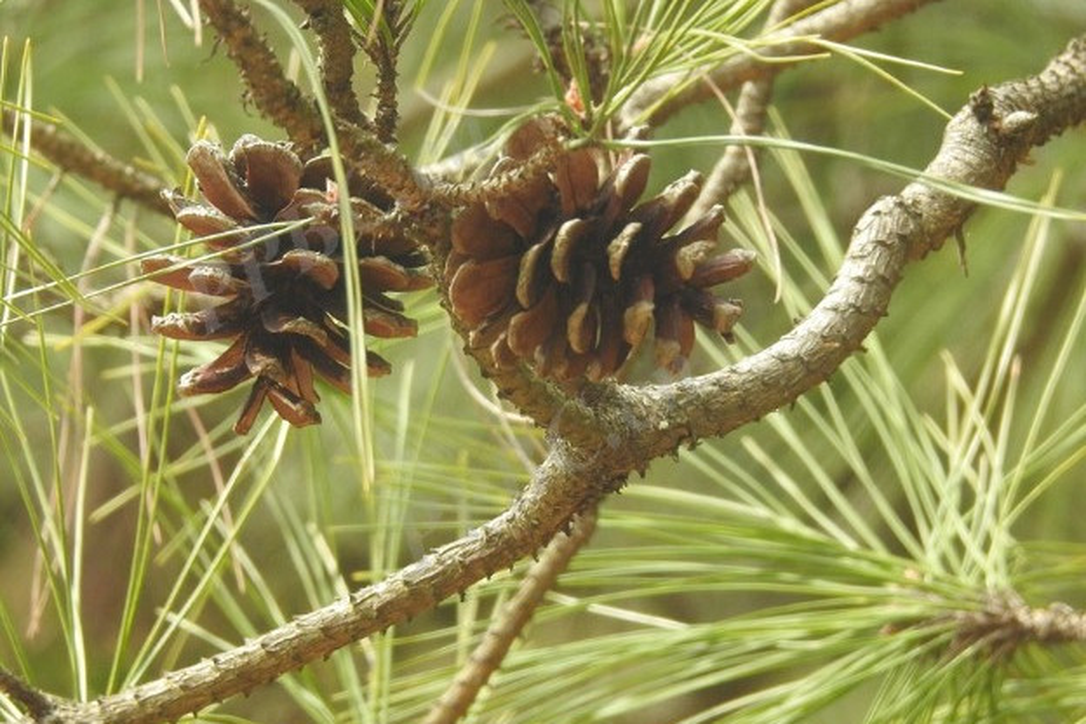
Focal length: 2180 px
<question>Find the depth of the pine cone seen at x=589, y=265. Roughly is fine. Tell me briefly.</question>
<answer>Looks like 0.43 m.</answer>
<question>Depth ordering question: the spot at x=267, y=87 in front of the spot at x=561, y=444 relative to the camera? Yes or no?</question>
<answer>Yes.</answer>
<question>depth of the spot at x=552, y=258
Roughly is fine. Tell me briefly.</question>
<answer>Around 0.42 m.</answer>
<question>What's the z-distance of the spot at x=284, y=195 from the camera? Roughly is fine. Tell me briefly.</question>
<answer>0.43 m, roughly.</answer>
<question>Distance of the pine cone seen at x=589, y=265 relative to the spot at x=267, y=87? Roughly is fine. Tell me briefly.</question>
<answer>Roughly 0.09 m in a straight line.</answer>
<question>Checking: how far is the spot at x=284, y=195 from the spot at x=552, y=258? Roughly is fine. Tell me briefly.</question>
<answer>Roughly 0.05 m.</answer>
